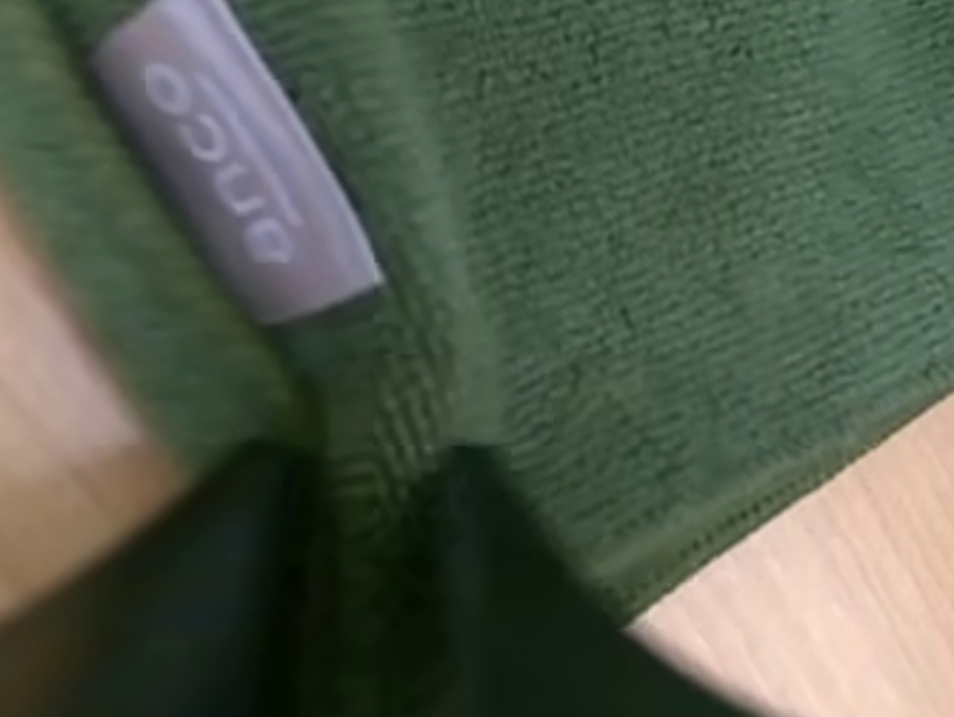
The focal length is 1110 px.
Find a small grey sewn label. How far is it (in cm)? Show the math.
Location: (238, 147)
Endpoints: (143, 9), (330, 309)
Span in pixels = √((330 − 143)² + (309 − 9)²) = 354 px
True span ≈ 3.6 cm
Depth = focal length × true span / span in pixels = 1110 × 3.6 / 354 = 11.3 cm
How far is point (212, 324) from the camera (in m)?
0.116
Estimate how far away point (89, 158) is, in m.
0.111
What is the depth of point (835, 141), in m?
0.157
